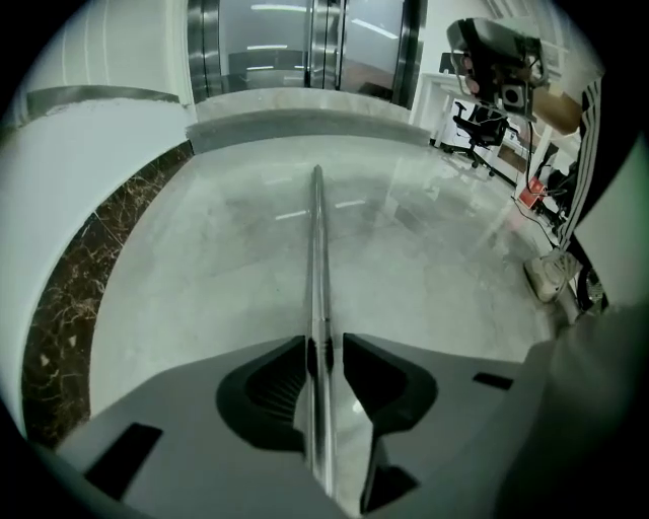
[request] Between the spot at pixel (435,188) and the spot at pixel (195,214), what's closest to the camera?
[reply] the spot at pixel (195,214)
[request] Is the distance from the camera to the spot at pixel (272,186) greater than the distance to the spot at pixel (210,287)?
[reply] yes
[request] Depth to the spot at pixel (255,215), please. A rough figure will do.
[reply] 0.27 meters
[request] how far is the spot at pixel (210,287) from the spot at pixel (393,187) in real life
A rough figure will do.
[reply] 0.48 meters
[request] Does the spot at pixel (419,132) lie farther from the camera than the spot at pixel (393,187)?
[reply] yes
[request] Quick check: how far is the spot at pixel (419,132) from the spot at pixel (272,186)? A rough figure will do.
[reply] 1.36 meters
